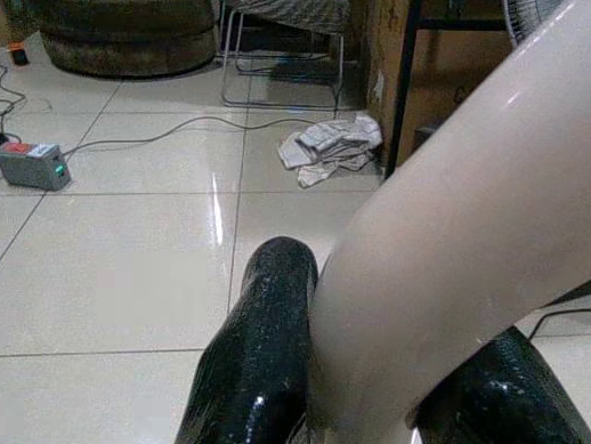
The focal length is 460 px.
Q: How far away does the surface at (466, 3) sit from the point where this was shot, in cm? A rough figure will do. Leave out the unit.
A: 100
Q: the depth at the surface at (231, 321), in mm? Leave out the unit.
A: 63
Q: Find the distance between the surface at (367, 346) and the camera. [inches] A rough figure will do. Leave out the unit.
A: 2
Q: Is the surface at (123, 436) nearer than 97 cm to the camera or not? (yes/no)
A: yes
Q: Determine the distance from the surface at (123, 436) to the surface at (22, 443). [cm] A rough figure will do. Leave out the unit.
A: 15
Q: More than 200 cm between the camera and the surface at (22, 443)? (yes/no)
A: no
